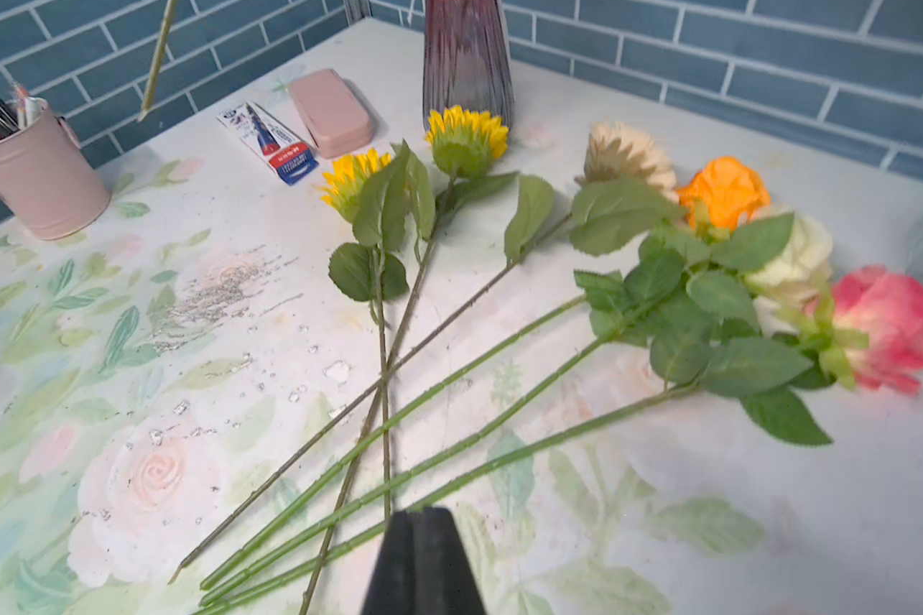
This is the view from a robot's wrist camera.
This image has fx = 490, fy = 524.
The sideways correction needed to align the end effector with the orange rose seen at (730, 190) is 25.0 cm to the right.
The distance between the camera and the green stem seen at (596, 423) comes out to 32.6 cm.
Lining my fingers up with the green stem seen at (596, 423) takes a sideways move of 12.3 cm to the right.
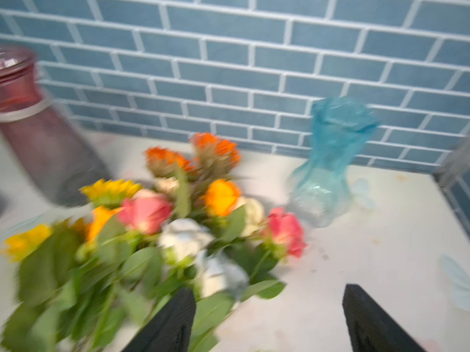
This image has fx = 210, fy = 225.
The sideways correction needed to align the end effector with the aqua vase is 10.0 cm to the right.
The distance between the camera and the aqua vase comes out to 26.0 cm.
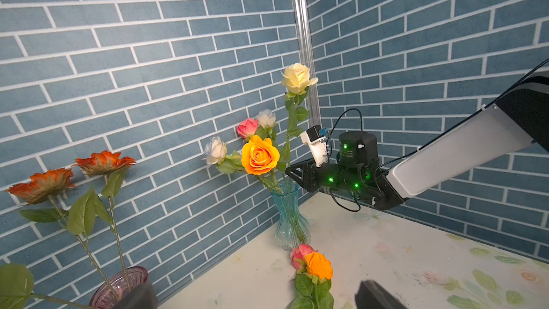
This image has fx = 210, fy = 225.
The sideways correction needed to align the end effector with the big leaf seen at (8, 281) is 33.8 cm to the left.
The distance between the camera and the big leaf seen at (8, 281) comes out to 29.1 cm.
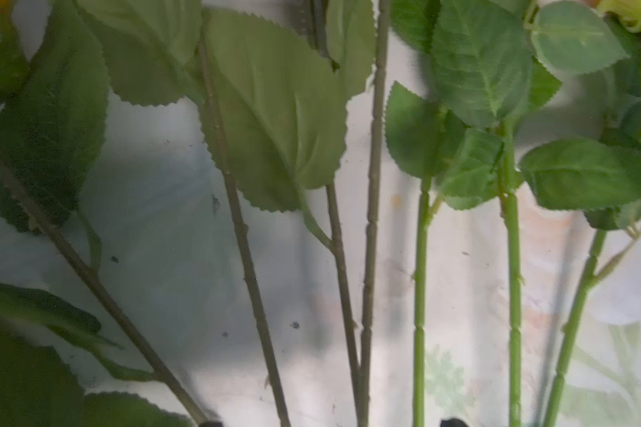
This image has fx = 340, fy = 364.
The sideways correction needed to align the end effector with the big leaf seen at (482, 58) is 6.6 cm to the right.
The distance between the camera and the big leaf seen at (482, 58) comes out to 14.9 cm.
